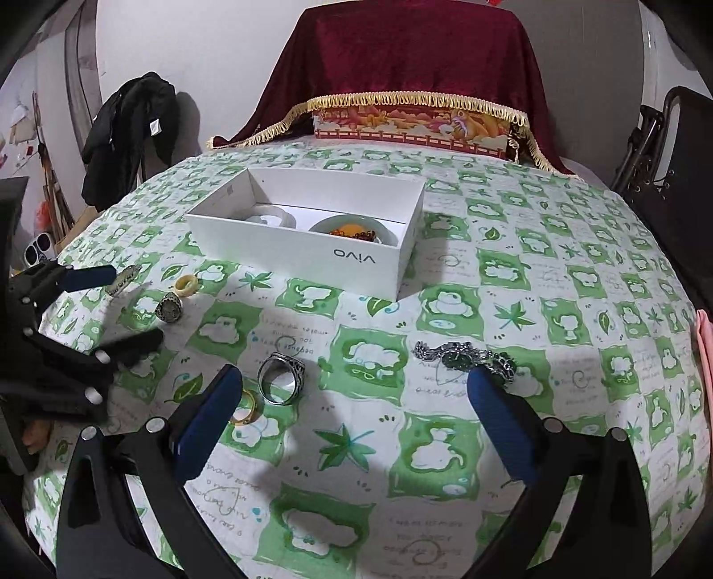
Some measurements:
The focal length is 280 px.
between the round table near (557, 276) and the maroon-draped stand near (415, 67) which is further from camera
the maroon-draped stand
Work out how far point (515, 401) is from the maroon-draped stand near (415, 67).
517 millimetres
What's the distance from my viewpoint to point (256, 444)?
114 millimetres
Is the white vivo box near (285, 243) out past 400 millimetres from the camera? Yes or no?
no
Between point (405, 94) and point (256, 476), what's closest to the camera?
point (256, 476)
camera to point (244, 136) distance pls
532 millimetres
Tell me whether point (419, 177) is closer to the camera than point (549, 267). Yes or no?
no
